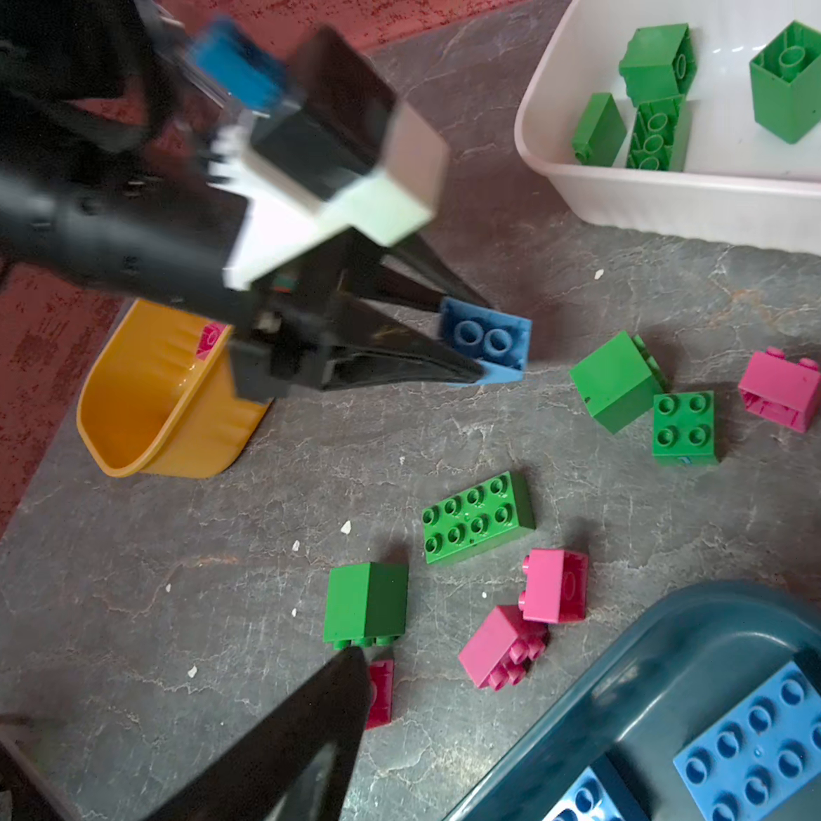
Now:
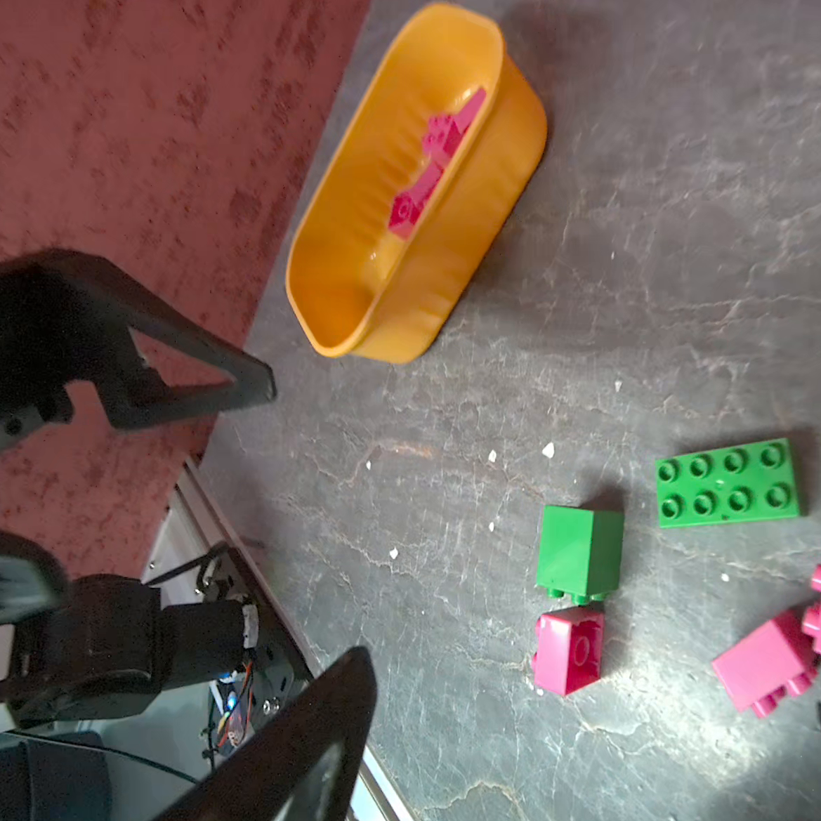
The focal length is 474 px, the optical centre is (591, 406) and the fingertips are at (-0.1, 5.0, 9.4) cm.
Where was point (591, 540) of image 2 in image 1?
[368, 589]
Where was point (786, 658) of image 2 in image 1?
[507, 632]
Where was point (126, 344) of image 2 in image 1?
out of view
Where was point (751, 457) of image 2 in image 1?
[486, 490]
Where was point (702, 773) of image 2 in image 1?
[473, 771]
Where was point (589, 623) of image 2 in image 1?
[377, 670]
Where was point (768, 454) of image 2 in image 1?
[495, 484]
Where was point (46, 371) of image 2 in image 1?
out of view
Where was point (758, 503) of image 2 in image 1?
[492, 523]
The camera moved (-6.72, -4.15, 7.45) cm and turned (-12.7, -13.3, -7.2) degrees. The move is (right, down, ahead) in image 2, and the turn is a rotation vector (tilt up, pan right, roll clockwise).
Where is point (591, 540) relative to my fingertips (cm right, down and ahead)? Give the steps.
Same point in image 1: (368, 589)
Lens distortion: small
Without the rotation = (368, 589) rotated by (12.7, 13.3, 7.2) degrees = (487, 448)
Shift in x = 487 − 591 = -104 px
Pixels from centre = 487 − 591 = -104 px
Depth = (focal length × move right − pixels from centre × move ahead) / shift = (474 × (-6.72) − (-104) × 7.45) / (-104) = (-3185.28 − (-774.8)) / (-104) = -2410.48 / (-104) = 23.2 cm
Right of the camera ≈ 0.0 cm
Down from the camera ≈ 6.2 cm
Offset = (right, down, depth) − fingertips = (0.0, 6.2, 23.2) − (-0.1, 5.0, 9.4) = (0.1, 1.2, 13.8) cm
Between the fingers? no
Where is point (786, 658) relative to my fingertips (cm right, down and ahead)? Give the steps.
Same point in image 1: (507, 632)
Lens distortion: small
Without the rotation = (507, 632) rotated by (12.7, 13.3, 7.2) degrees = (601, 506)
Shift in x = 601 − 786 = -185 px
Pixels from centre = 601 − 591 = 10 px
Depth = (focal length × move right − pixels from centre × move ahead) / shift = (474 × (-6.72) − 10 × 7.45) / (-185) = (-3185.28 − 74.5) / (-185) = -3259.78 / (-185) = 17.6 cm
Right of the camera ≈ 7.2 cm
Down from the camera ≈ 8.8 cm
Offset = (right, down, depth) − fingertips = (7.2, 8.8, 17.6) − (-0.1, 5.0, 9.4) = (7.3, 3.8, 8.2) cm
Between the fingers? no
